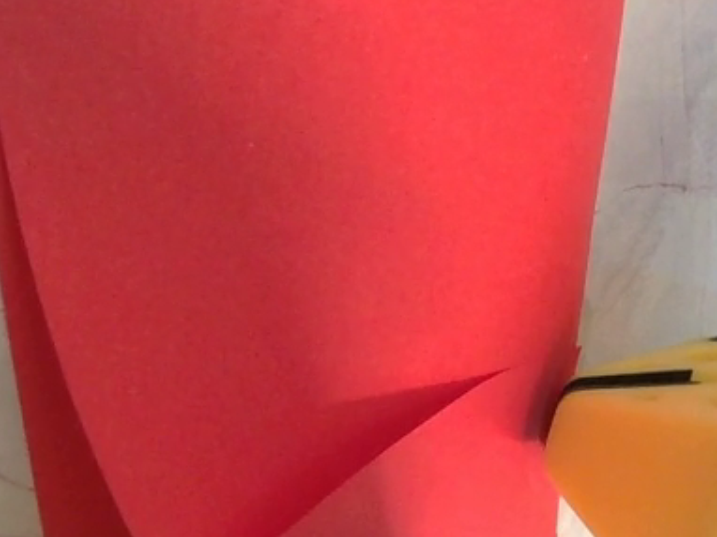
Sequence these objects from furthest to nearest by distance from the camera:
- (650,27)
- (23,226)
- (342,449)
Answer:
(650,27) → (342,449) → (23,226)

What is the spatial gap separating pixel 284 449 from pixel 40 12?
0.176 ft

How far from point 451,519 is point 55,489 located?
0.067m

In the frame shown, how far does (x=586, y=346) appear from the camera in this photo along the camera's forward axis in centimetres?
13.9

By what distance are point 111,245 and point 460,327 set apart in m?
0.055

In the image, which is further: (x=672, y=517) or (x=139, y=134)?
(x=672, y=517)

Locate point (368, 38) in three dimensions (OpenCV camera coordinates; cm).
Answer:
(0.1, -2.6, 8.5)

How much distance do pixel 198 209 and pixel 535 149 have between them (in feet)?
0.189

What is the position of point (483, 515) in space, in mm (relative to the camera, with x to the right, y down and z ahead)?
(21, 42, 123)

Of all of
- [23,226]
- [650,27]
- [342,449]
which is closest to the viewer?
[23,226]

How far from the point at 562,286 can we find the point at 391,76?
5.4 centimetres

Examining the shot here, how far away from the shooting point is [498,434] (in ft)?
0.395

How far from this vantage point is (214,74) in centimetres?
7.3

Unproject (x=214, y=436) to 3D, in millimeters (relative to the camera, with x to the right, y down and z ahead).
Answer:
(-16, 19, 81)

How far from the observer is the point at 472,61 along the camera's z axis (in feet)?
0.322

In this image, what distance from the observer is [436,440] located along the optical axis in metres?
0.109

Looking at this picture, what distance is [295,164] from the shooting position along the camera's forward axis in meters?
0.082

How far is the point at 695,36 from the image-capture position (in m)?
0.142

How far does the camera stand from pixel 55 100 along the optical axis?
0.207ft

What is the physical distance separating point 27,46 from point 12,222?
0.015 meters

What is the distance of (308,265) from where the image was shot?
86mm

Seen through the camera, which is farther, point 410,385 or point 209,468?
point 410,385

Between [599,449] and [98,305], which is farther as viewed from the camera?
[599,449]
